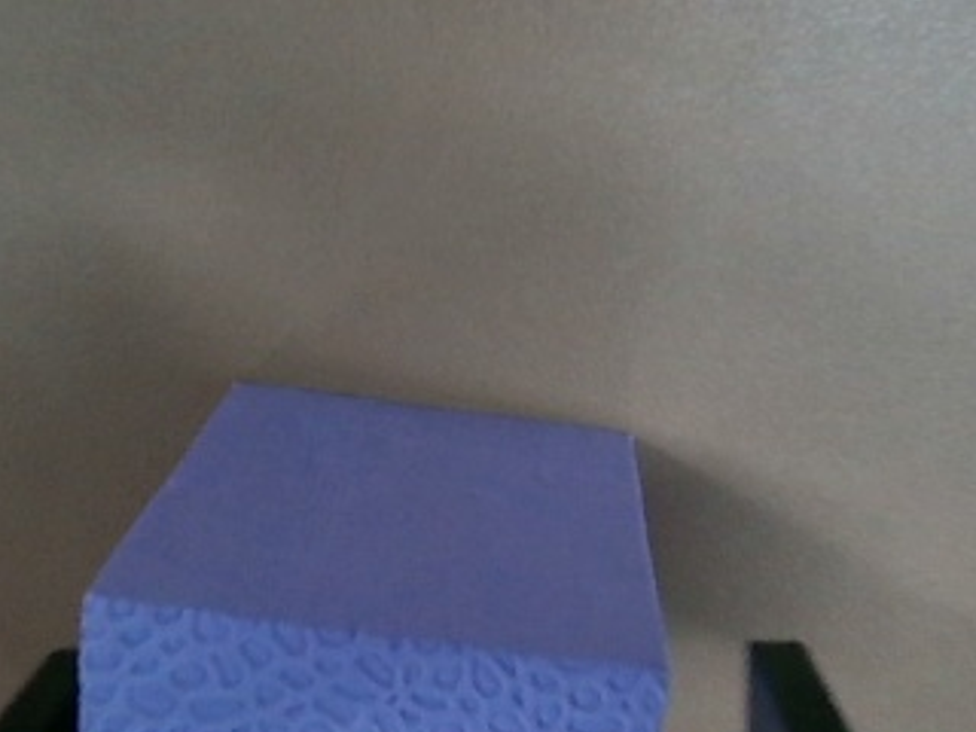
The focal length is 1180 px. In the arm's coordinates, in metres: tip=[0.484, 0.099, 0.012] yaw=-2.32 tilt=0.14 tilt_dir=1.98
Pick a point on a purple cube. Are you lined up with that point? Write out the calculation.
Purple cube: at (382, 687)
Spot straight below the gripper: (429, 675)
Error right in the picture ~ -0.001 m
Error up in the picture ~ 0.024 m
Picture right, in the arm's axes = (cos(yaw), sin(yaw)) = (cos(-2.32), sin(-2.32)) = (-0.681, -0.732)
Picture up, in the arm's axes = (-sin(yaw), cos(yaw)) = (0.732, -0.681)
Move = error right * picture right + error up * picture up = -0.001 * (-0.681, -0.732) + 0.024 * (0.732, -0.681) = (0.018, -0.016) m
Goal = tip + move = (0.484, 0.099) + (0.018, -0.016) = (0.502, 0.083) m
Length of the move = sqrt(0.018**2 + (-0.016)**2) = 0.024 m
Lined up (within 0.02 m)? 0.024 >= 0.02, so no
